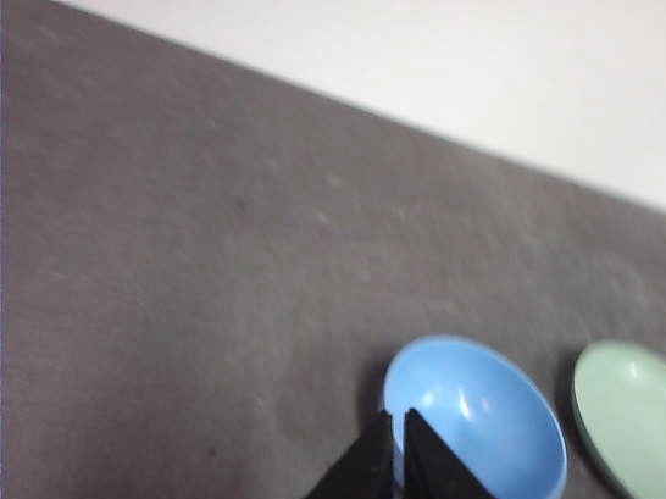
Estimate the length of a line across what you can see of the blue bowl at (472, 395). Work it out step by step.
Real size ≈ 13.4 cm
Edge pixels: (383, 396), (565, 450)
Size in the image = √((565 - 383)² + (450 - 396)²) = 190 px
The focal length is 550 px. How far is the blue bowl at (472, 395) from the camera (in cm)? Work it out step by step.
Depth = focal length × real size / size in the image = 550 × 13.4 / 190 = 38.8 cm
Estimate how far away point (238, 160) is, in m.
0.541
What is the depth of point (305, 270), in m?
0.476
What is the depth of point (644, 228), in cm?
86.8
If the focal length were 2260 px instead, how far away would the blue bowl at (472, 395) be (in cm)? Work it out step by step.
Depth = focal length × real size / size in the image = 2260 × 13.4 / 190 = 159.4 cm
